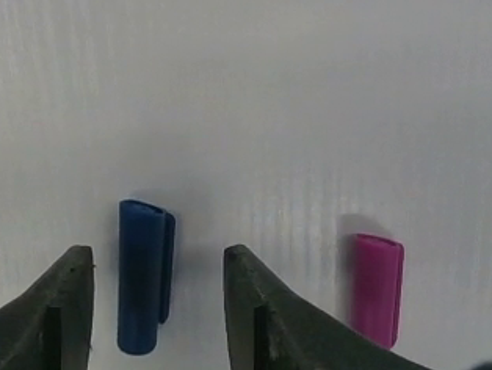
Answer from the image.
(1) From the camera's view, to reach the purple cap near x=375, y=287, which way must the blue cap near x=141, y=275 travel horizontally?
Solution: right
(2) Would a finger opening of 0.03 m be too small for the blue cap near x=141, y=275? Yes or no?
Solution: no
